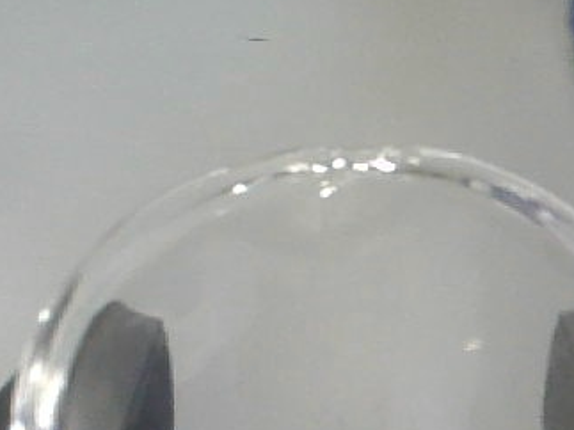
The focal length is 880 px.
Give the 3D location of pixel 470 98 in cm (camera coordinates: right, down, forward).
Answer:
(46.0, -29.2, 216.7)

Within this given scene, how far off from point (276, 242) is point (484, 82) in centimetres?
220.2

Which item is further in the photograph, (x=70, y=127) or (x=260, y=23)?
(x=260, y=23)

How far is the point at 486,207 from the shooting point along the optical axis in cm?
11.0

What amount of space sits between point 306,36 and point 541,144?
2.637 feet

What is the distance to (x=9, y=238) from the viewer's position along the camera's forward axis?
180.6 centimetres

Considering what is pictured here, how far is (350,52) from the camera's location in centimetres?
239.0

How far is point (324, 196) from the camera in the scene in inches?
4.48

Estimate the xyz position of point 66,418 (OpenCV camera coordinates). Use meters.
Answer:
(-0.022, 0.021, 0.094)

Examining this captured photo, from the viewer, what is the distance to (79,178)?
1961 mm

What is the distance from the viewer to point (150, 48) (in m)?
2.450

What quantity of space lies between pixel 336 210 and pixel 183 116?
206.8cm

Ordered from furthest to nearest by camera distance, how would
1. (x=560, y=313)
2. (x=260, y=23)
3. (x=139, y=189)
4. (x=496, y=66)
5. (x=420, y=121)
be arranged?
(x=260, y=23), (x=496, y=66), (x=420, y=121), (x=139, y=189), (x=560, y=313)

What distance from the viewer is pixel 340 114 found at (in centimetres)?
213.2

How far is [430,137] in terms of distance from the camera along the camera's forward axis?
2.012 m

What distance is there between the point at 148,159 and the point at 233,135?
20.4cm

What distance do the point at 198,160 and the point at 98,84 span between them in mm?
467

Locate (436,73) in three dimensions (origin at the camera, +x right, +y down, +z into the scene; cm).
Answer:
(39.3, -37.2, 227.2)

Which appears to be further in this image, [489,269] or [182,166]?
[182,166]

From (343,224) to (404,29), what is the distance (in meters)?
2.455

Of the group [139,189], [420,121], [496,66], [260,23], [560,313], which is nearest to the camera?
[560,313]

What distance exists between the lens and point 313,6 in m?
2.639

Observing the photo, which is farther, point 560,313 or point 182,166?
point 182,166
